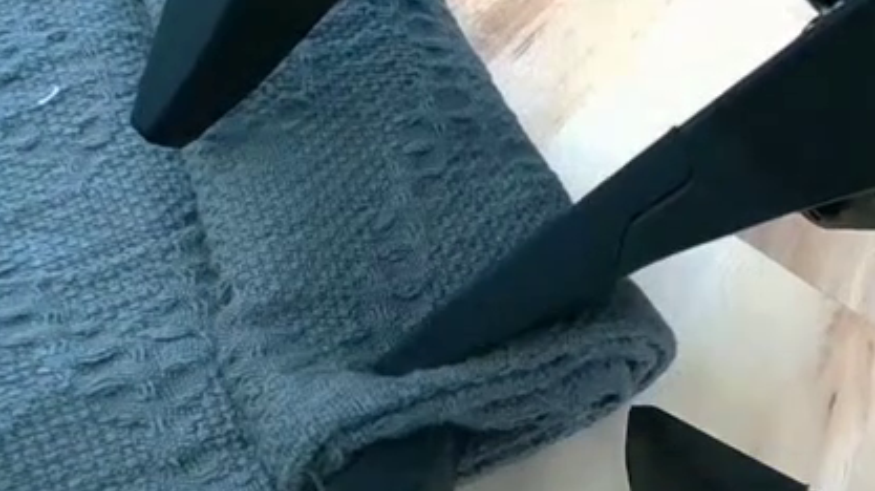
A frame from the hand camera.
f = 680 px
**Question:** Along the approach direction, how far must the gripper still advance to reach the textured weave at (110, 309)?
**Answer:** 1.1 cm.

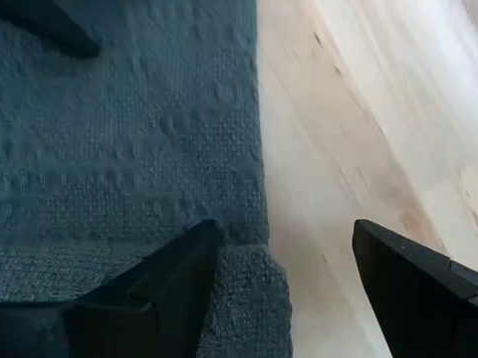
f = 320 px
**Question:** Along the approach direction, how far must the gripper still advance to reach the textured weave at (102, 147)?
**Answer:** 2.5 cm.

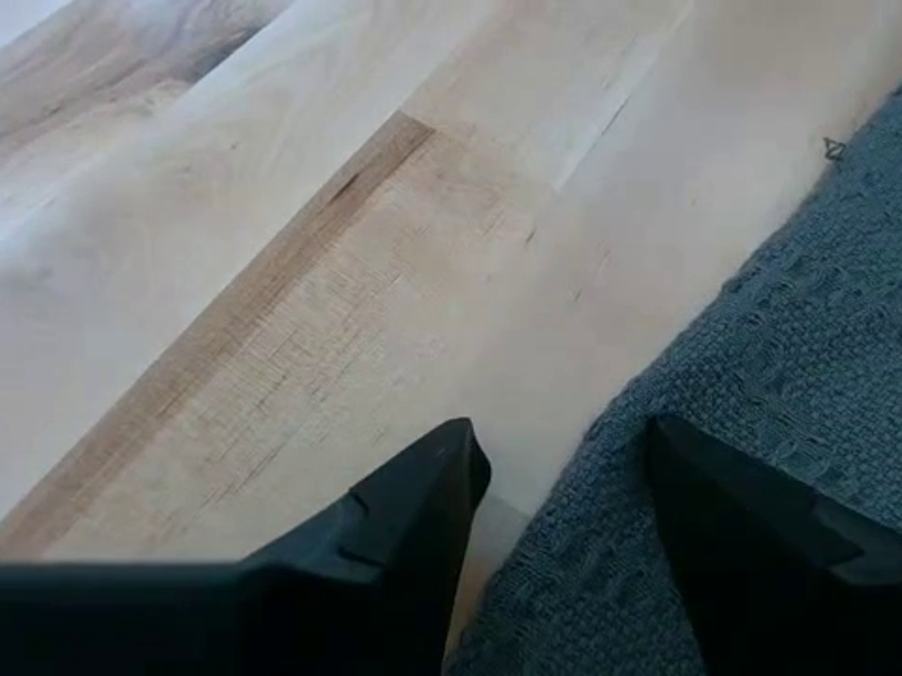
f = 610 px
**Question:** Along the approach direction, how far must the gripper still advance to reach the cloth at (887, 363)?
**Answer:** 1.7 cm.

